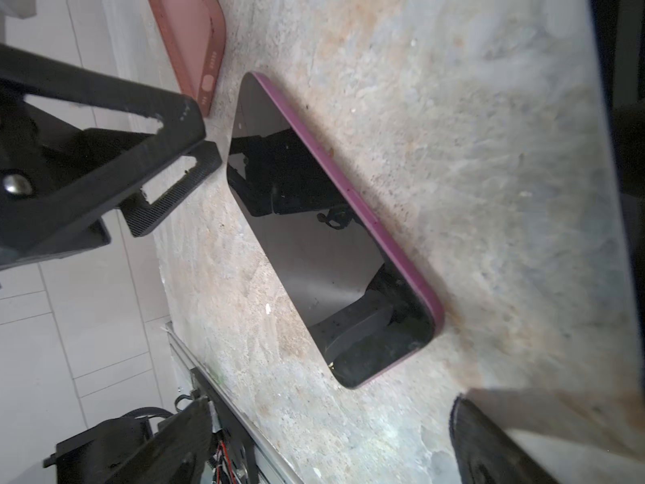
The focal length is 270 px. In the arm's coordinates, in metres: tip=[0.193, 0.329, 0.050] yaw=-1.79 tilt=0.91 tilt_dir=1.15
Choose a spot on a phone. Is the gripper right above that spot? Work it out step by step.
Phone: at (367, 305)
Spot straight below the gripper: (378, 377)
Offset right in the image ≈ -0.007 m
Offset up in the image ≈ 0.028 m
Image right, in the arm's axes = (cos(yaw), sin(yaw)) = (cos(-1.79), sin(-1.79)) = (-0.217, -0.976)
Image up, in the arm's axes = (-sin(yaw), cos(yaw)) = (0.976, -0.217)
Move = offset right * image right + offset up * image up = -0.007 * (-0.217, -0.976) + 0.028 * (0.976, -0.217) = (0.029, 0.001) m
Goal = tip + move = (0.193, 0.329) + (0.029, 0.001) = (0.222, 0.330) m
Length of the move = sqrt(0.029^2 + 0.001^2) = 0.029 m
Lined up (within 0.02 m)? 0.029 >= 0.02, so no
